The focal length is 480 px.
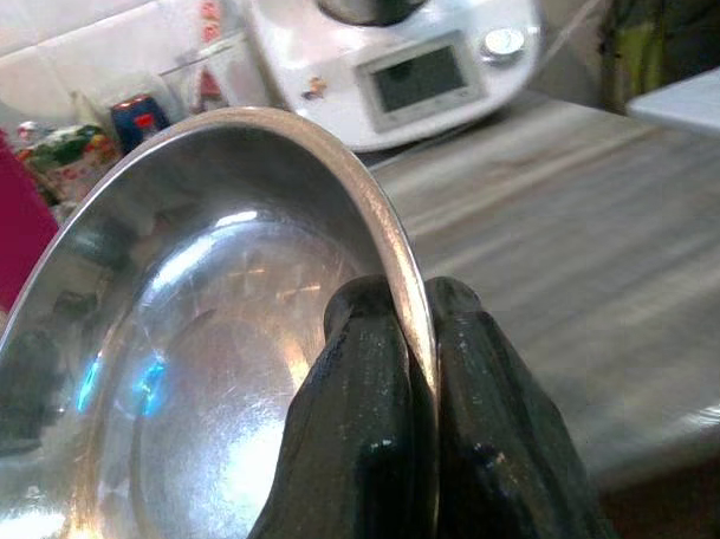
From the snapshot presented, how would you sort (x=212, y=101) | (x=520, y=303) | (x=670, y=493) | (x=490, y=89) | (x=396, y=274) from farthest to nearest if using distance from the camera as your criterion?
(x=212, y=101) > (x=490, y=89) > (x=520, y=303) > (x=670, y=493) > (x=396, y=274)

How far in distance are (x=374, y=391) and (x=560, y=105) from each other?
0.471 meters

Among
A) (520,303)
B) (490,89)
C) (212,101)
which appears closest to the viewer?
(520,303)

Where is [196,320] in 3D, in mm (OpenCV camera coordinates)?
(-56, 18, 165)

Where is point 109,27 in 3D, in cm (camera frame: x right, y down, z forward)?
(-35.2, -34.0, 66.9)

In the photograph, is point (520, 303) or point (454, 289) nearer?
point (454, 289)

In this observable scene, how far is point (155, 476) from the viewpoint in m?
0.154

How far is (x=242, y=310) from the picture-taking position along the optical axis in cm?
15.4

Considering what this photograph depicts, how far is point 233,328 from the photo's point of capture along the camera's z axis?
15.4 centimetres

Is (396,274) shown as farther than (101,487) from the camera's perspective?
No

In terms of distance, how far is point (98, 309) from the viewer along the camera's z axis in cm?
17.6

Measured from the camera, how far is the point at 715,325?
0.629ft

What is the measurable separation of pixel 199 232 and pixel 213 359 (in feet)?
0.146

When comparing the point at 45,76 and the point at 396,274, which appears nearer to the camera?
the point at 396,274

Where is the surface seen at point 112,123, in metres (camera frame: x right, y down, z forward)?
(-0.336, -0.198, 0.648)

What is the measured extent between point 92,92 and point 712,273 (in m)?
0.759

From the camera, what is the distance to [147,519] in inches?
5.88

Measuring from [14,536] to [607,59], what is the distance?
871 mm

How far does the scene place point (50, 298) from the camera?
0.553 ft

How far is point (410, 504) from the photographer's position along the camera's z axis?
6.3cm

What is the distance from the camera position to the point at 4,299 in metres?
0.421

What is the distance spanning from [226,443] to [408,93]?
0.416 metres

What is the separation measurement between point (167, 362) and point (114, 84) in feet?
2.158
